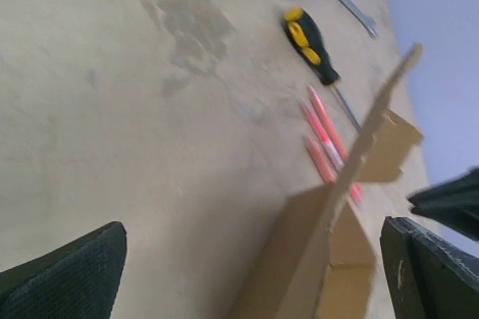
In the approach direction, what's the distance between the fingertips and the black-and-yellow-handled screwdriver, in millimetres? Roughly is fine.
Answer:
The axial distance from the jaws to the black-and-yellow-handled screwdriver is 311mm.
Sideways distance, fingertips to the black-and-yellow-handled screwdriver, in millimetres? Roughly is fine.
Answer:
In the left-right direction, the black-and-yellow-handled screwdriver is displaced from the claw by 25mm to the right.
